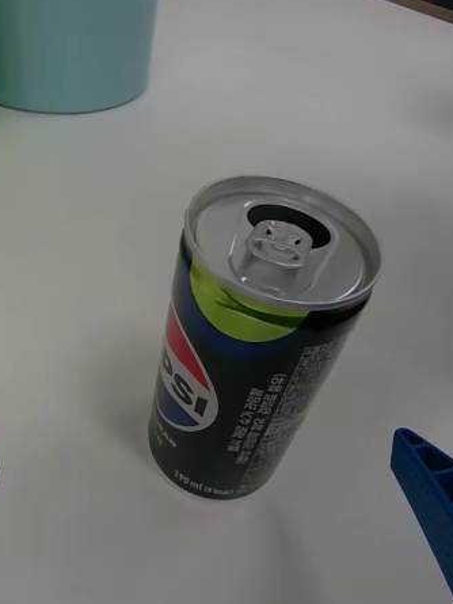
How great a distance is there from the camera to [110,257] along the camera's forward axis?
27.2cm

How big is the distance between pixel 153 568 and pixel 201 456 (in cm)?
3.8

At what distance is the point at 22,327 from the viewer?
230 mm

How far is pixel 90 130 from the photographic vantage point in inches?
14.00

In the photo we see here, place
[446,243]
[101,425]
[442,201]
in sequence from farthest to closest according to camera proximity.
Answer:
[442,201]
[446,243]
[101,425]

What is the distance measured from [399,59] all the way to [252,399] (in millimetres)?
541

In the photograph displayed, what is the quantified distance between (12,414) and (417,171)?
326mm

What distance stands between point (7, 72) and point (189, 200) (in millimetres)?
151

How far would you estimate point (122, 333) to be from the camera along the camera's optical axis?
9.35 inches

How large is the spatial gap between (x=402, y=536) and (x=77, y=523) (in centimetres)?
11.3

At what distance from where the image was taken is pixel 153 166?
1.112 ft

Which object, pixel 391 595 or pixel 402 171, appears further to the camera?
pixel 402 171

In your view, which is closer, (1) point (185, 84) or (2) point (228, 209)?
(2) point (228, 209)

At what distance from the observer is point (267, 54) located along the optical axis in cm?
51.3

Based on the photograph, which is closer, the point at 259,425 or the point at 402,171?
the point at 259,425

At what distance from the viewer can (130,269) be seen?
0.880 feet

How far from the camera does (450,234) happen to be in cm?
34.2

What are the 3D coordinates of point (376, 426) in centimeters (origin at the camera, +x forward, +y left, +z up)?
(22.5, -6.2, -5.2)

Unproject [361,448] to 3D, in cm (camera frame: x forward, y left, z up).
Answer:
(21.6, -5.4, -5.8)

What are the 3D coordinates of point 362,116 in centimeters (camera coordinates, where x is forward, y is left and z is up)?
(45.2, -11.4, 15.6)

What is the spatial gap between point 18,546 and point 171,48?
17.37 inches

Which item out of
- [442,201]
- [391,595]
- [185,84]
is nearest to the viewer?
[391,595]

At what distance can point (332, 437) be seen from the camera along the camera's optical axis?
21.7cm
